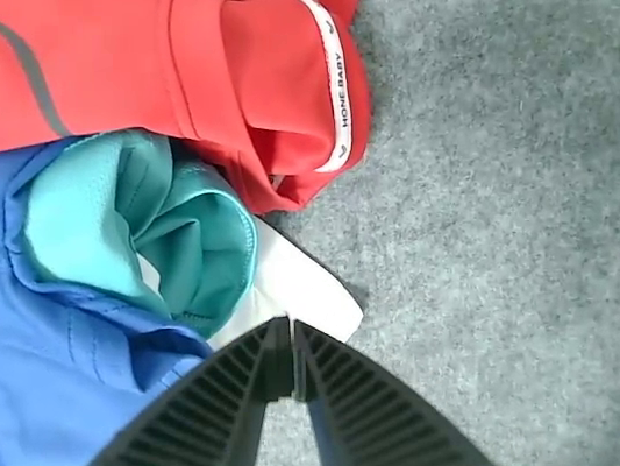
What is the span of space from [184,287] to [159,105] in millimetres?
87

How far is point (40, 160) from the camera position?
0.157 meters

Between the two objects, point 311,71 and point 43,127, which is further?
point 311,71

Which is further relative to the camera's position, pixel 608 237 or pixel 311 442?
pixel 311 442

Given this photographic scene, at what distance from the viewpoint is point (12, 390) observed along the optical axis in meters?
0.178

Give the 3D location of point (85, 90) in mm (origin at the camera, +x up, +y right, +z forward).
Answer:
(40, -63, 151)

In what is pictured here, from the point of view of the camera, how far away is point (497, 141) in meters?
0.232

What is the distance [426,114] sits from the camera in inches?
9.25

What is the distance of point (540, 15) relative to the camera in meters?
0.222

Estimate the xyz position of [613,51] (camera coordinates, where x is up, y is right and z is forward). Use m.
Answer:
(0.076, 0.127, 0.219)

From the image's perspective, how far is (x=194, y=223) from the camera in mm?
204

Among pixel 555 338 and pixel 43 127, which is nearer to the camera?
pixel 43 127

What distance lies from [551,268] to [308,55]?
0.144 meters

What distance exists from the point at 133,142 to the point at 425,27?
0.138 meters

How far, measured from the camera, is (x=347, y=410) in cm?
9.4

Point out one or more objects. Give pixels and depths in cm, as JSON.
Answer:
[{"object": "red shirt", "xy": [186, 55], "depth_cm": 16.0}, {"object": "blue shirt", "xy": [34, 368], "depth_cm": 17.1}, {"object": "teal shirt", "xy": [175, 228], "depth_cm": 20.3}]

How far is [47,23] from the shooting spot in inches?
6.04

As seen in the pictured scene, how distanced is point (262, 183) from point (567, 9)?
0.147 m
